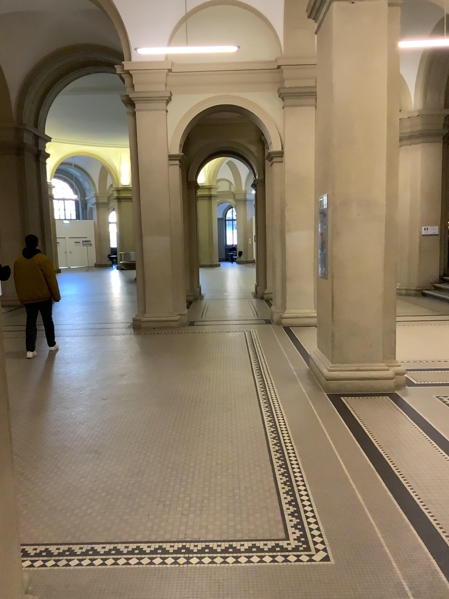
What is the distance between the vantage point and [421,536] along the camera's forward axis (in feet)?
8.79

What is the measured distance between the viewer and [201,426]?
4.29 meters

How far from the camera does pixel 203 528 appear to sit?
2787mm

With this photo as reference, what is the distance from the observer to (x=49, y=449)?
3.94 meters

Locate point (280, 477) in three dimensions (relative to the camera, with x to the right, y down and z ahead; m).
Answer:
(0.39, 1.25, 3.37)

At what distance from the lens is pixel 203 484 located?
3293 millimetres

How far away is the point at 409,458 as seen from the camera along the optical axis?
358 cm

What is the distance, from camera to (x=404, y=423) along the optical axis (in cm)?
424

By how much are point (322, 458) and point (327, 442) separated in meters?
0.29

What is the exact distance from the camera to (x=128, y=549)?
103 inches

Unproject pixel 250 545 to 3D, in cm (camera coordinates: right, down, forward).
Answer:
(14, 133, 263)

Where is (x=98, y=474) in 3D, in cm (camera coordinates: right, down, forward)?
(-87, 127, 346)

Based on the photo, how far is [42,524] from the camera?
287 centimetres

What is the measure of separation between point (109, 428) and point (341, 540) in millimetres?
2301
